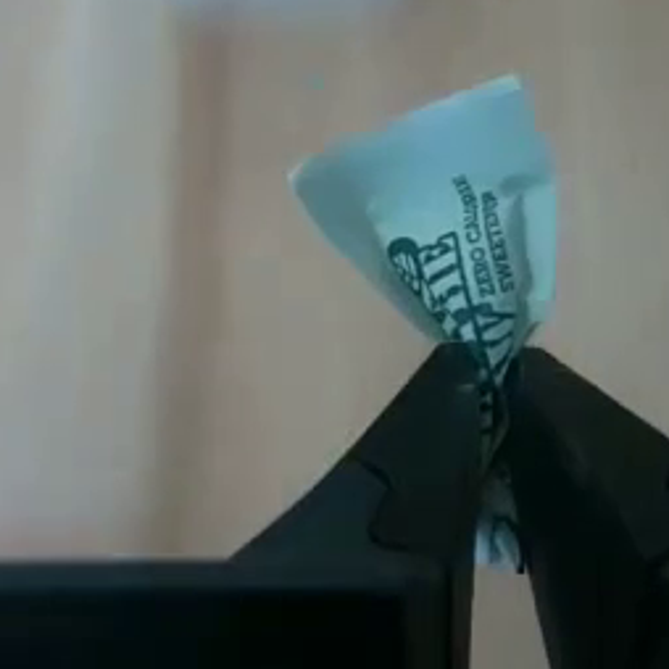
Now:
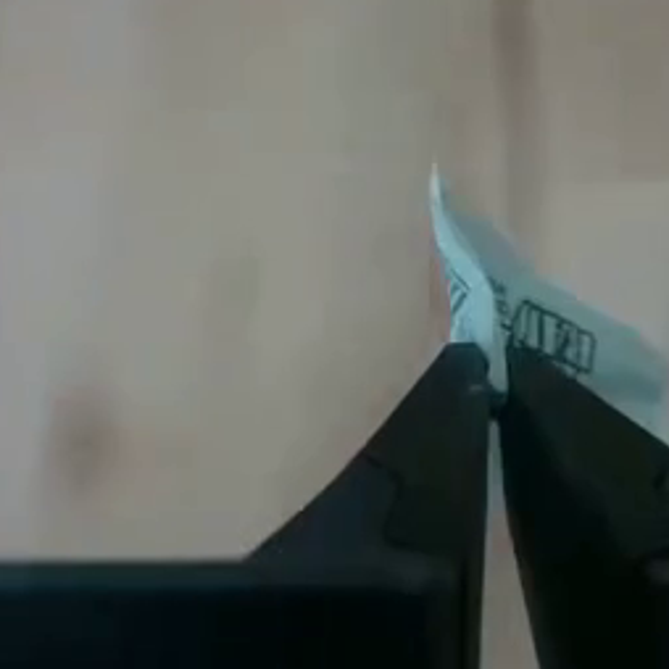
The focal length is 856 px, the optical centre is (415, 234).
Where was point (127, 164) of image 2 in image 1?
hidden
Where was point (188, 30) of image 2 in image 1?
[443, 92]
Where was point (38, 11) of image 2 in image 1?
[288, 78]
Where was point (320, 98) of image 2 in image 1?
[587, 158]
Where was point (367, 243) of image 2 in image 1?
[653, 305]
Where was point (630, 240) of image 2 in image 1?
out of view
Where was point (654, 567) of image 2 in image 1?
on the gripper
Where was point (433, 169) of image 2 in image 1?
out of view
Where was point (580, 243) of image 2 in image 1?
out of view
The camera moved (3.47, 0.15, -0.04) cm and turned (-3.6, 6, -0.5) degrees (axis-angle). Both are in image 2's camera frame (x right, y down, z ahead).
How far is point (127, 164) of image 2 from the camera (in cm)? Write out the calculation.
Match in image 1: hidden, so can't triangulate
Depth by eye ~ 17.0 cm
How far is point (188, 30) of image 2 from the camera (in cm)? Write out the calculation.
Match in image 1: (443, 92)
Lens distortion: small
With the camera's turn undone = (443, 92) rotated by (3.6, -6, 0.5) degrees = (354, 36)
Disparity in x = 354 - 188 = 166 px
Pixels from centre = 354 - 415 = -61 px
Depth = (focal length * move right - pixels from centre * move ahead) / disparity = (856 * 3.47 - (-61) * (-0.04)) / 166 = (2970.32 - 2.44) / 166 = 2967.88 / 166 = 17.9 cm
